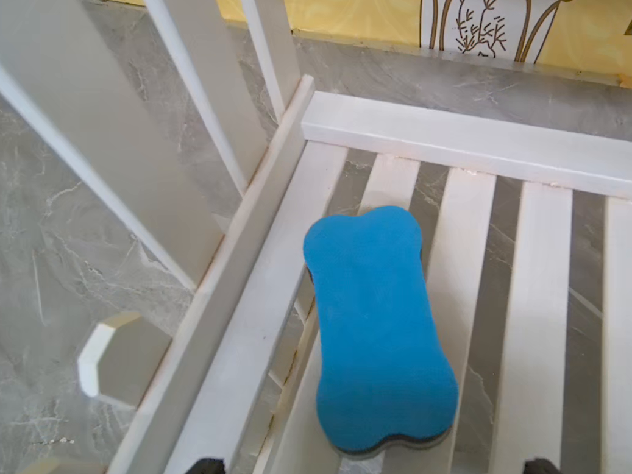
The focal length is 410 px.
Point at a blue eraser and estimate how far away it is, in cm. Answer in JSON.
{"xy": [387, 392], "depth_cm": 11.5}
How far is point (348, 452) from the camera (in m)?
0.111
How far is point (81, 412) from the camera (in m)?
0.263
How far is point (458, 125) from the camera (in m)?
0.176
